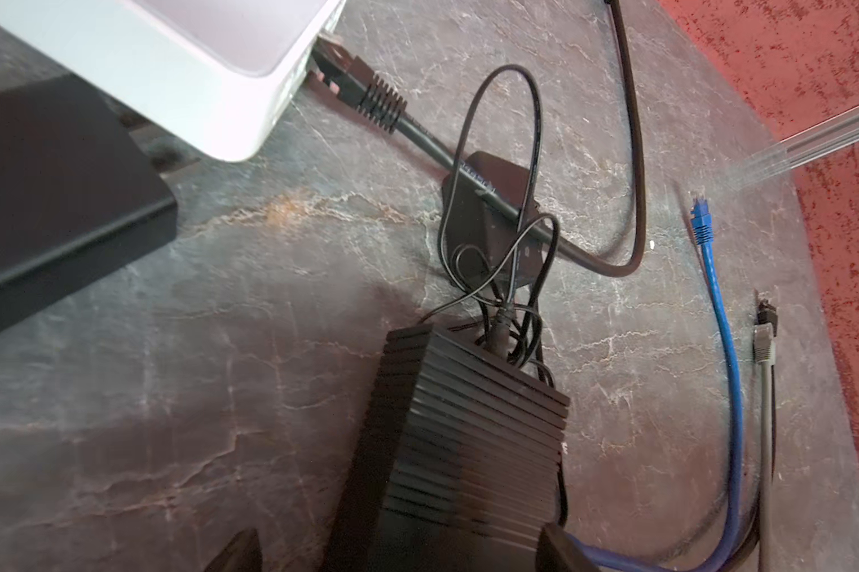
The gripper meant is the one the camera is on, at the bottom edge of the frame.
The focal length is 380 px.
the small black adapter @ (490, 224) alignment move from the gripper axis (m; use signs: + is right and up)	[0.04, 0.05]
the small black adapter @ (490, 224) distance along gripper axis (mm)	93
